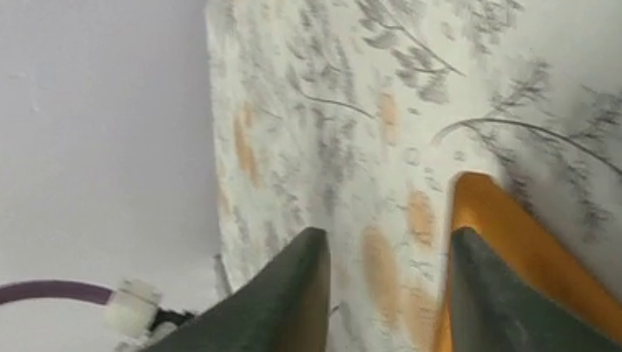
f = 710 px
Query: So how far away from us is the surface at (x=532, y=331) in this picture? Round it.
Result: Estimated at 9 cm.
Query: Depth of the surface at (x=282, y=273) from the viewer? Round it.
Result: The surface at (x=282, y=273) sits about 11 cm away.
Query: Need to know the nearer one: the surface at (x=533, y=73) or the surface at (x=431, y=293).
Result: the surface at (x=533, y=73)
Query: In this picture, how far from the camera is the surface at (x=566, y=262)? Round it.
Result: The camera is 14 cm from the surface at (x=566, y=262).
Query: Could you tell me how far apart the surface at (x=532, y=331) and the surface at (x=431, y=293) really are? Round it.
Result: About 14 cm.
